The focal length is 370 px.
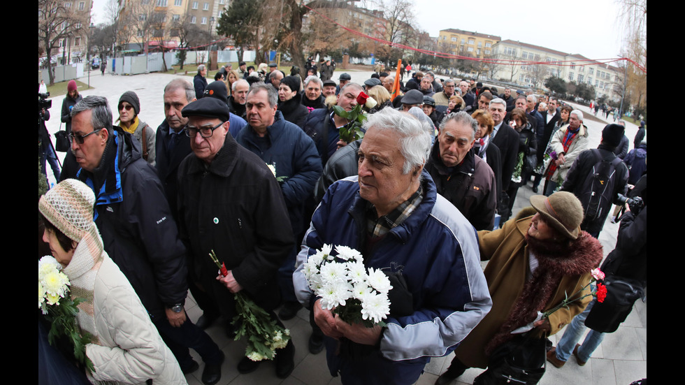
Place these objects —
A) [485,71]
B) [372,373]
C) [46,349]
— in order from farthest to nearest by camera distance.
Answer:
[485,71] > [372,373] > [46,349]

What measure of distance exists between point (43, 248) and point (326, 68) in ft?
63.2

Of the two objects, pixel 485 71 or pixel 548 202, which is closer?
pixel 548 202

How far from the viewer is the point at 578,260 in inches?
86.4

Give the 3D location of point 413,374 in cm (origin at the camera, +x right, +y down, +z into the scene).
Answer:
(40, 104, 208)

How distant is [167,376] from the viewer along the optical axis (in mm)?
1976

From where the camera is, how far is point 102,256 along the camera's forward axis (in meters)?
1.84

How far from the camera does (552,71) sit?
75.6 meters

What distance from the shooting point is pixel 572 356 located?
353 centimetres

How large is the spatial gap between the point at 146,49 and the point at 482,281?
137 feet

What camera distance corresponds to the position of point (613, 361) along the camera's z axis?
3.57m

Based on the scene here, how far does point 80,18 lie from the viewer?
72.7 ft

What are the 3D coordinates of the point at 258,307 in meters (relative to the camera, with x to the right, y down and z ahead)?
(-0.65, 0.89, 2.82)

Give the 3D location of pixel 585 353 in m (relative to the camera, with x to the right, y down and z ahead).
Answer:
(2.24, 1.48, 3.38)

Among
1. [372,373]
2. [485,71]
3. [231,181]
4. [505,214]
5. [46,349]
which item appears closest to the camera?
[46,349]

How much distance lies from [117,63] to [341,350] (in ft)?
121

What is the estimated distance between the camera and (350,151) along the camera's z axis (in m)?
3.02

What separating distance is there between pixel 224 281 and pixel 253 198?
2.16 feet

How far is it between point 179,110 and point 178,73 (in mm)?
33630

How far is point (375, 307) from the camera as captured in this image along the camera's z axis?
1.53 m

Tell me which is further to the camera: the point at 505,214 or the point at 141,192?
the point at 505,214

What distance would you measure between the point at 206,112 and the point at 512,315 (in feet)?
8.16

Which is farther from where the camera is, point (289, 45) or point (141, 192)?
point (289, 45)
